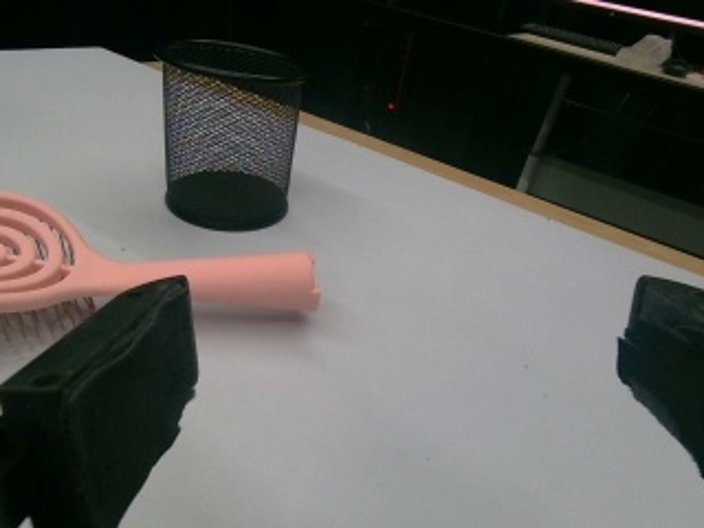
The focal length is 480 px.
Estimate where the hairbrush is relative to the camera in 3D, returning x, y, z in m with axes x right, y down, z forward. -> (-0.133, -0.002, 0.212)
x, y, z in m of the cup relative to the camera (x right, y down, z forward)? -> (-0.079, -0.075, 0.274)
